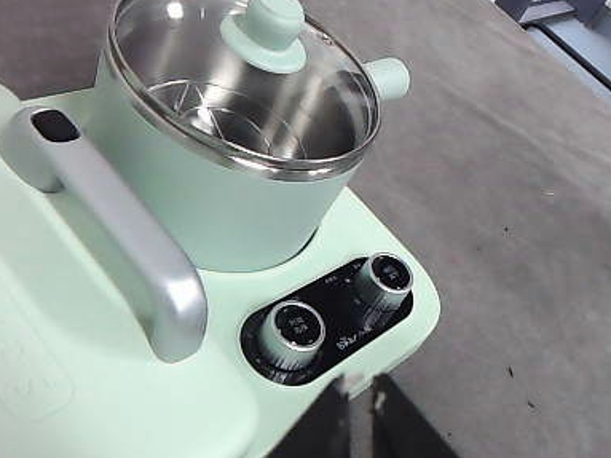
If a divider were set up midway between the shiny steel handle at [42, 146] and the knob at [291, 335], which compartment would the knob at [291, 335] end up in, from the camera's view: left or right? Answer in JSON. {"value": "right"}
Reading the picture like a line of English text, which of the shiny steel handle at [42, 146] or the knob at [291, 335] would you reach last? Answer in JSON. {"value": "the knob"}
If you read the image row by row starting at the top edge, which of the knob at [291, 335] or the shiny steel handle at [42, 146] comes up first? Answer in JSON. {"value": "the shiny steel handle"}
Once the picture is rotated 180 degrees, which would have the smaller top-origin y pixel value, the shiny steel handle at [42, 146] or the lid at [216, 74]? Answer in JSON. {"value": "the shiny steel handle"}
